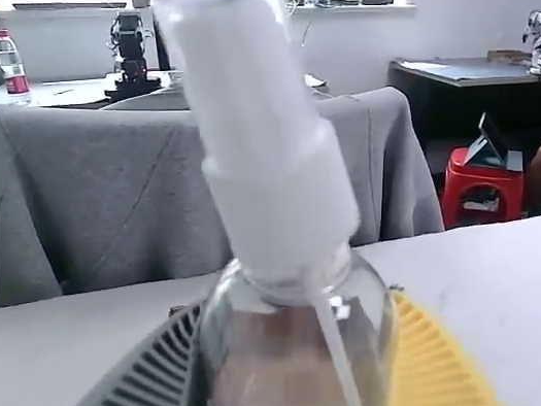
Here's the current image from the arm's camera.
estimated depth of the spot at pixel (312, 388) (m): 0.13
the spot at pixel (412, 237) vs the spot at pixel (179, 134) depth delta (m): 0.09
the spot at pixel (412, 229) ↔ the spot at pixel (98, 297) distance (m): 0.41
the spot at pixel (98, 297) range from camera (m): 0.50
